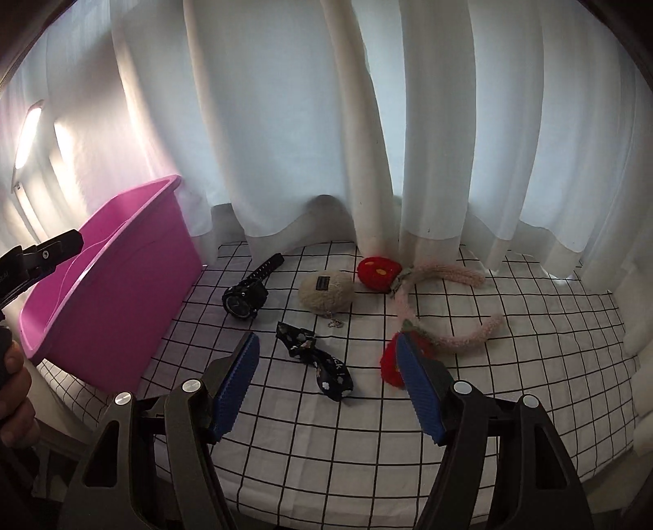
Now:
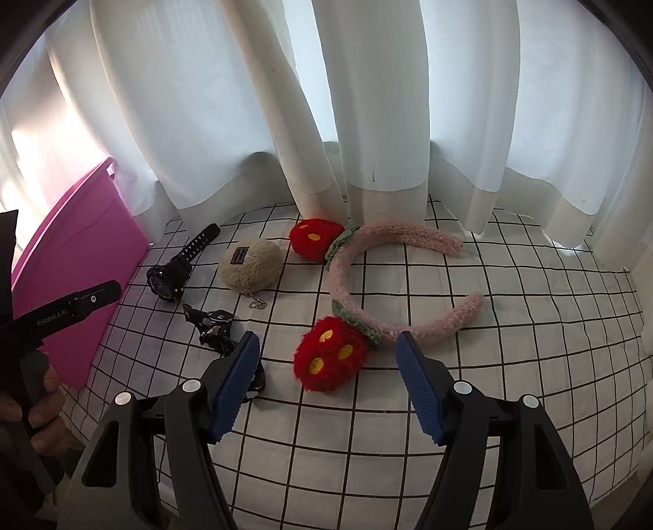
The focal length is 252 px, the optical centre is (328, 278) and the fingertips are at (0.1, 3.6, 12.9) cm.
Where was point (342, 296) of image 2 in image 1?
[411, 317]
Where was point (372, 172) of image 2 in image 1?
[428, 224]
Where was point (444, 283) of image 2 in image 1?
[473, 307]
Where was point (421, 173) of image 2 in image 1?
[460, 225]
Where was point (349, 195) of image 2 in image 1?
[402, 240]
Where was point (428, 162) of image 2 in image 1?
[464, 216]
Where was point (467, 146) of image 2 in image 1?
[492, 204]
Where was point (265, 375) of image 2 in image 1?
[351, 378]
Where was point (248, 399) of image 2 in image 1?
[339, 399]
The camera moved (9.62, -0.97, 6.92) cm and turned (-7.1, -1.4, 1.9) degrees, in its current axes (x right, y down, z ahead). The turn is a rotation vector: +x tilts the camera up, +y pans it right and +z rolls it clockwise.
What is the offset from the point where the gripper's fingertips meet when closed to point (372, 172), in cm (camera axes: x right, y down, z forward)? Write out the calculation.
Match in image 1: (428, 224)
Lens distortion: too large to triangulate
Depth by eye ≈ 22.9 cm
Right of the camera ≈ 4.3 cm
Down from the camera ≈ -10.4 cm
From the fingertips = (right, down, depth) − fingertips = (4.3, -10.4, 22.9) − (0.1, 3.6, 12.9) = (4.2, -14.0, 10.0) cm
Between the fingers? no
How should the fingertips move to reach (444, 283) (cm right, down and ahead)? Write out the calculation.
Match in image 1: (473, 307)
Lens distortion: too large to triangulate
Depth by eye ≈ 25.0 cm
Right of the camera ≈ 12.4 cm
Down from the camera ≈ 0.5 cm
From the fingertips = (right, down, depth) − fingertips = (12.4, 0.5, 25.0) − (0.1, 3.6, 12.9) = (12.3, -3.1, 12.1) cm
Between the fingers? no
